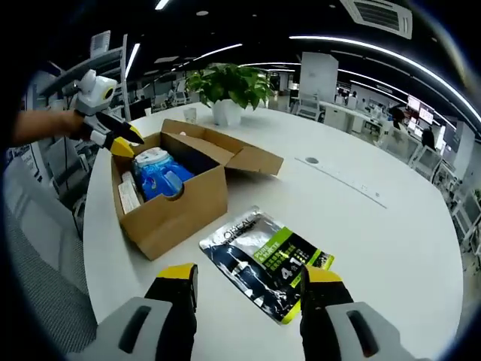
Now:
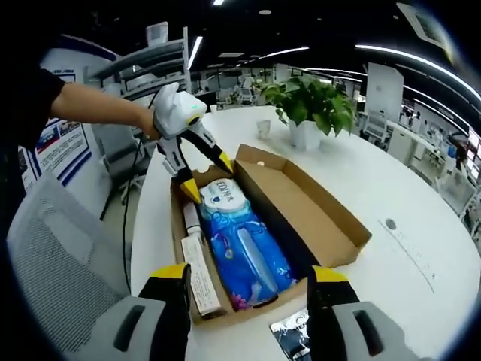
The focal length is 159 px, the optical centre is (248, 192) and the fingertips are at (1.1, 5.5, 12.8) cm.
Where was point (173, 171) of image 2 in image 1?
[102, 135]
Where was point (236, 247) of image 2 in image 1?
[159, 178]
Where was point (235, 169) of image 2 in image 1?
[161, 138]
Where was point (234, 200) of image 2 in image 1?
[159, 154]
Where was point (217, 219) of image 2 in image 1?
[146, 169]
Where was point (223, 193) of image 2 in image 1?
[151, 154]
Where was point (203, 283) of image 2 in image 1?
[131, 203]
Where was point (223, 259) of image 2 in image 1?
[150, 192]
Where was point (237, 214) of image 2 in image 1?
[162, 163]
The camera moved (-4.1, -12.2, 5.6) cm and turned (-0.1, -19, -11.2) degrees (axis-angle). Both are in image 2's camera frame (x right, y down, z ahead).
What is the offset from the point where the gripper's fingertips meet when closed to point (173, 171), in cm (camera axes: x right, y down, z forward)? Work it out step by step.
Same point in image 1: (102, 135)
Lens distortion: too large to triangulate
Depth by eye ≈ 23.6 cm
Right of the camera ≈ -12.2 cm
Down from the camera ≈ -3.6 cm
Offset = (right, down, depth) − fingertips = (-12.2, -3.6, 23.6) − (1.1, 5.5, 12.8) = (-13.3, -9.1, 10.8) cm
Would closing now pinch that exact spot? no
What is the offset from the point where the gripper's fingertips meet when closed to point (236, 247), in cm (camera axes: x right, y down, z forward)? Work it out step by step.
Same point in image 1: (159, 178)
Lens distortion: too large to triangulate
Depth by eye ≈ 21.4 cm
Right of the camera ≈ -1.7 cm
Down from the camera ≈ 7.6 cm
Offset = (right, down, depth) − fingertips = (-1.7, 7.6, 21.4) − (1.1, 5.5, 12.8) = (-2.8, 2.1, 8.6) cm
Would closing now pinch that exact spot? no
